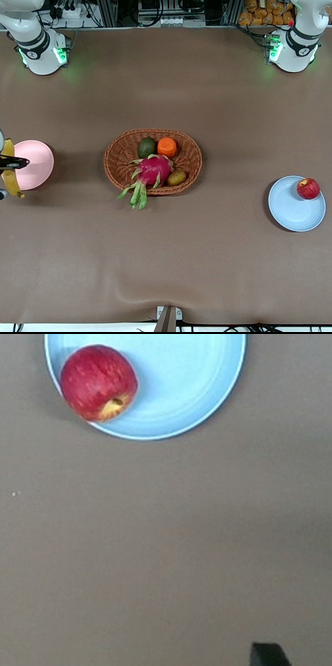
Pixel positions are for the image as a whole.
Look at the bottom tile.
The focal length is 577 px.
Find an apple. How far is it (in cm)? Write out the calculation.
Pixel: (98, 383)
Edge pixels: (71, 356), (123, 408)
Span in the image = sqrt((123 - 71)**2 + (408 - 356)**2) = 74 px
Actual span ~ 7.1 cm
Distance from the camera = focal length * actual span / span in the image = 577 * 7.1 / 74 = 55.4 cm
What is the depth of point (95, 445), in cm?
61.9
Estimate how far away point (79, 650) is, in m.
0.66
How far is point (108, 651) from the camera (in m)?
0.66
